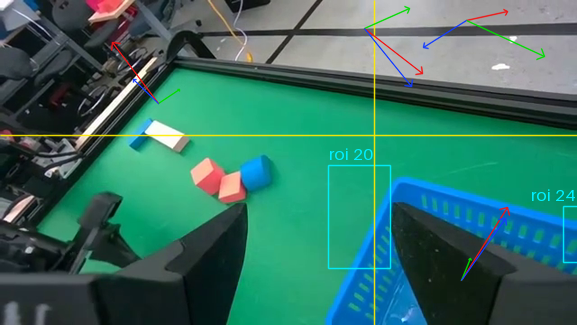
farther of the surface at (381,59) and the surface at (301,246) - The surface at (381,59).
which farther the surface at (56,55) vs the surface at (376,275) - The surface at (56,55).
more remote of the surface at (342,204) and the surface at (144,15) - The surface at (144,15).
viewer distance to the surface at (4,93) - 2.94 m.
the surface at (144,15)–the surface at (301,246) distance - 2.86 m.
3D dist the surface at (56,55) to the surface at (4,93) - 0.63 m.
